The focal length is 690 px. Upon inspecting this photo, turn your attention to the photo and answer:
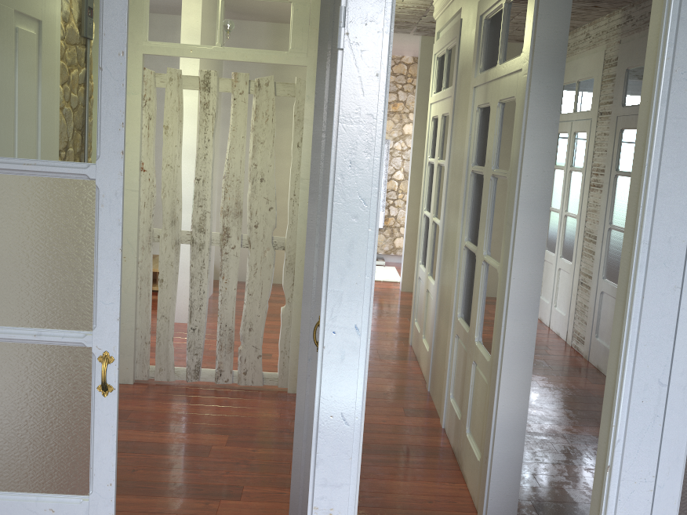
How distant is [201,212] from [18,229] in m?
2.86

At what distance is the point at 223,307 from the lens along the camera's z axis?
15.4 feet

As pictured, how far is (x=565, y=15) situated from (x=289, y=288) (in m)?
2.57

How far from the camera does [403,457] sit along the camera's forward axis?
390 cm

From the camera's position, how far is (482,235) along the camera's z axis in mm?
3592

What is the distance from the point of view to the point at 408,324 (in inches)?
268

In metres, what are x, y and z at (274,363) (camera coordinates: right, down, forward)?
(-0.53, 0.81, 5.37)

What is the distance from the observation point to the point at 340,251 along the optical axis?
1.75 metres

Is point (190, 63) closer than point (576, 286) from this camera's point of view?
Yes

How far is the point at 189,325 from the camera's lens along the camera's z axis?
4724 millimetres

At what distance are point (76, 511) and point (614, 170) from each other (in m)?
4.97

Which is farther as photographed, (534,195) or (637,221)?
(534,195)

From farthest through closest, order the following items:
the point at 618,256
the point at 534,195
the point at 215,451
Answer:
the point at 618,256
the point at 215,451
the point at 534,195

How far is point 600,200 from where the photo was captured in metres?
5.91

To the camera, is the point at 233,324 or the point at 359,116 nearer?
the point at 359,116

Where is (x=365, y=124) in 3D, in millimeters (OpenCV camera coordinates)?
(55, -328, 1700)

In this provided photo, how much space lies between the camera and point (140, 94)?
4.42 metres

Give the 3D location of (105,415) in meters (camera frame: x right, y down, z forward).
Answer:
(-0.62, 0.41, 1.82)

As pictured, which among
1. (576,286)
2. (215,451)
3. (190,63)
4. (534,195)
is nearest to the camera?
(534,195)

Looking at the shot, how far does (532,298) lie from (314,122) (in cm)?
120

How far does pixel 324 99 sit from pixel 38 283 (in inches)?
58.1

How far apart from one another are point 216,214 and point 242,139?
371 centimetres

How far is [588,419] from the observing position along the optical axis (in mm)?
4643
